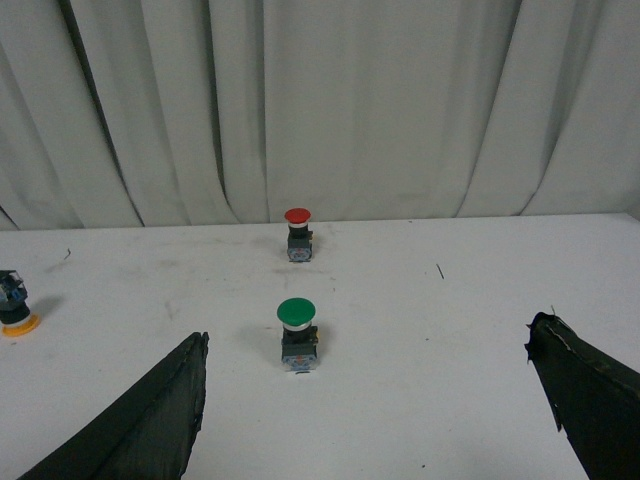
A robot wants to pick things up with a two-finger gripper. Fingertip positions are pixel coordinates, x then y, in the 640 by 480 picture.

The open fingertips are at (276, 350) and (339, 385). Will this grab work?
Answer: No

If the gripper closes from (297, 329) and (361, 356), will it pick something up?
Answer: No

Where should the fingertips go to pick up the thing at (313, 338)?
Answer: [[269, 331], [326, 331]]

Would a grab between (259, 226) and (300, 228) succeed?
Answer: No

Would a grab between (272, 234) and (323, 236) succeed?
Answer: Yes

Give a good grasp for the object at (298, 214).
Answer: [[274, 238], [321, 225]]

